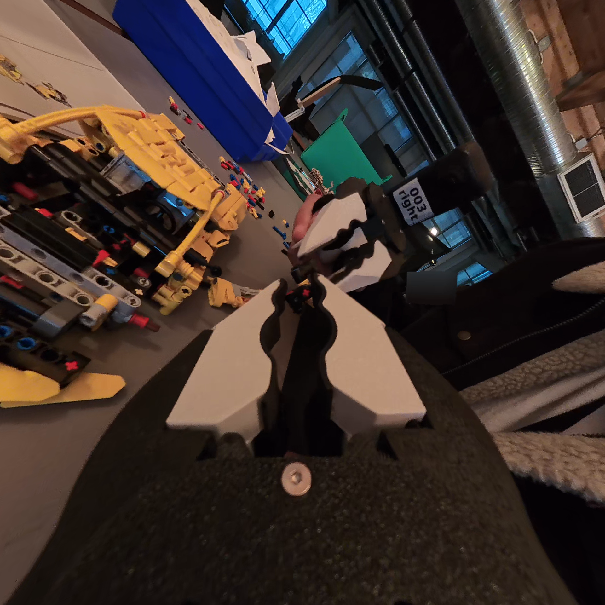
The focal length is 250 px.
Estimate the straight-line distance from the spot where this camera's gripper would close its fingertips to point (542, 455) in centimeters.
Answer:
21.9

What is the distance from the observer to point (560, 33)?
2.771 m

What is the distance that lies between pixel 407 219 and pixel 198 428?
0.887 feet

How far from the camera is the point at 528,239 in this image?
4718 millimetres

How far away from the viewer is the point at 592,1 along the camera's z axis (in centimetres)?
239.7

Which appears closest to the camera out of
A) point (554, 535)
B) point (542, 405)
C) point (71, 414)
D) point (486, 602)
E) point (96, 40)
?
point (486, 602)

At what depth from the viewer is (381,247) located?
0.723 ft

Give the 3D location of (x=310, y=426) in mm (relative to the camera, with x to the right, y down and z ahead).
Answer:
(6, 96, 196)

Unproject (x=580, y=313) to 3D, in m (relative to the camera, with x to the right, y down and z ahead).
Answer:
(0.278, 0.011, 0.254)

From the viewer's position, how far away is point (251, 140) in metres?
0.444

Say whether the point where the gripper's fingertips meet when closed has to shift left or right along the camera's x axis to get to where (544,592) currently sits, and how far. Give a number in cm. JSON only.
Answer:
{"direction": "right", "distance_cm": 3.8}

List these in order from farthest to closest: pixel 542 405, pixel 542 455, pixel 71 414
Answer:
pixel 542 405, pixel 542 455, pixel 71 414

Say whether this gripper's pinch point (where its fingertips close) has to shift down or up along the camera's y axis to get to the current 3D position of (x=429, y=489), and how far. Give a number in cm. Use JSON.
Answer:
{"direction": "down", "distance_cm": 5.0}

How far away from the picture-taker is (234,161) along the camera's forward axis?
465mm

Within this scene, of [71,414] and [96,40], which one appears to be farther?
[96,40]

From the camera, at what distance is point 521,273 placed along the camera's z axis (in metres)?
0.315

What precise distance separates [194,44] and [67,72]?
0.802 ft

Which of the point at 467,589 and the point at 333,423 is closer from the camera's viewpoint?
the point at 467,589

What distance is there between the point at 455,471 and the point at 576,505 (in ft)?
0.672

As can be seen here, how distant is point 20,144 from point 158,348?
0.377 feet

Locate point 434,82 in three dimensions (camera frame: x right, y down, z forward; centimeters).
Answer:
(221.9, -369.9, 427.2)

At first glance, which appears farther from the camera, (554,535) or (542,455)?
(542,455)

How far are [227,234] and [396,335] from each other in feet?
0.575

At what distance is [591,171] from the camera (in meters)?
2.780

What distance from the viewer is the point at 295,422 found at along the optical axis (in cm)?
19.1

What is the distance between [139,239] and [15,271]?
5.1cm

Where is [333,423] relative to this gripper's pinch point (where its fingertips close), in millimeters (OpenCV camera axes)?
(26, 117, 61)
